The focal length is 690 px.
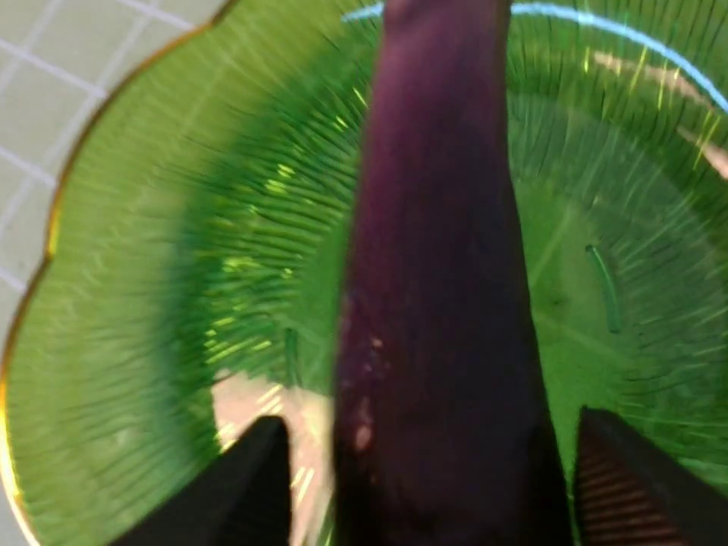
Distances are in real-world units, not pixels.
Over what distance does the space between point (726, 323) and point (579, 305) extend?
0.04 meters

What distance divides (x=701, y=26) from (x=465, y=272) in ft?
0.42

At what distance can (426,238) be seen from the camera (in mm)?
114

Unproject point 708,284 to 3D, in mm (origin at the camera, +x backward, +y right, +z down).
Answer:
(-191, 97, 3)

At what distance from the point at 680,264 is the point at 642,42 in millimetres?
64

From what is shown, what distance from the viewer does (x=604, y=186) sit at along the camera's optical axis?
8.03 inches

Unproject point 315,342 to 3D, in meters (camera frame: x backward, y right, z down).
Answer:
(-0.214, -0.015, 0.022)

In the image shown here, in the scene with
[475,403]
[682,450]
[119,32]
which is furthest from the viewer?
[119,32]

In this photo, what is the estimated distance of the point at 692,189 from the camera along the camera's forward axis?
0.20 meters

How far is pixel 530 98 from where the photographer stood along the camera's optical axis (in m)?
0.21

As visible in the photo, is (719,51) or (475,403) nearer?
(475,403)

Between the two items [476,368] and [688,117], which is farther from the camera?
[688,117]

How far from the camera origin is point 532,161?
0.21 metres

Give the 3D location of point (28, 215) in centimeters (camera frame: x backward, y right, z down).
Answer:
(-25.7, -12.2, -2.1)

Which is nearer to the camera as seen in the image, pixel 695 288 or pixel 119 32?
pixel 695 288

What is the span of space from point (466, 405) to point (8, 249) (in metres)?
0.21

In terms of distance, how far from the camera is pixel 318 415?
207mm

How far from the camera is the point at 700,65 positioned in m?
0.19

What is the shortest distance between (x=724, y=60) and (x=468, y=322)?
0.13 metres

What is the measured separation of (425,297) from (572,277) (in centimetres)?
10.3

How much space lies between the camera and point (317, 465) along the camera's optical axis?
0.20m

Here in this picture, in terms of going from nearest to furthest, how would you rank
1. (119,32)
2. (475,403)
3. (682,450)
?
(475,403), (682,450), (119,32)

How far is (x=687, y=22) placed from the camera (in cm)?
18.9
